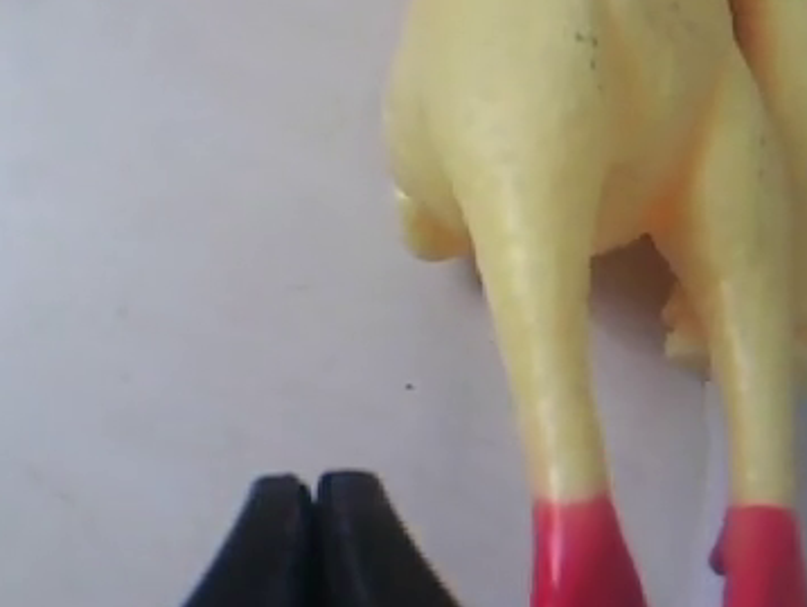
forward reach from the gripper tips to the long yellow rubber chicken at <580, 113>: 10cm.
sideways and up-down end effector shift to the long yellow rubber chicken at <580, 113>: 5cm to the right, 2cm up.
